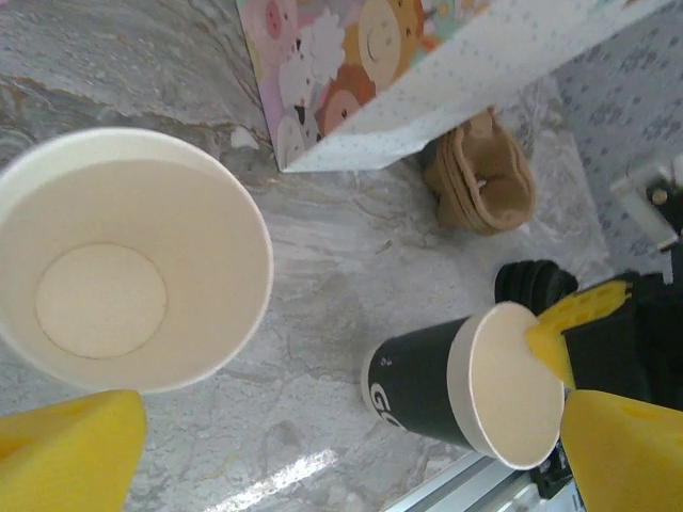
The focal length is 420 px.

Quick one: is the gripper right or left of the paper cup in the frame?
Left.
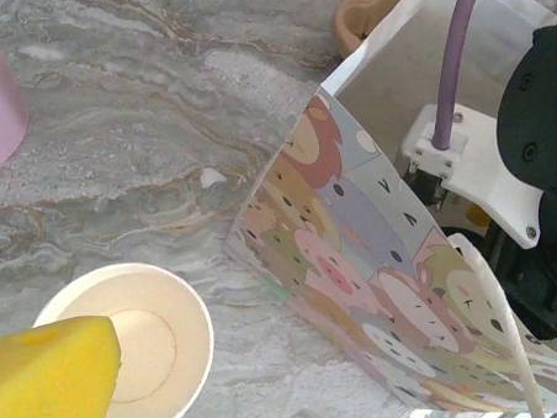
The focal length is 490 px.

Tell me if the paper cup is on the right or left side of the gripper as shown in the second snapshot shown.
Left.
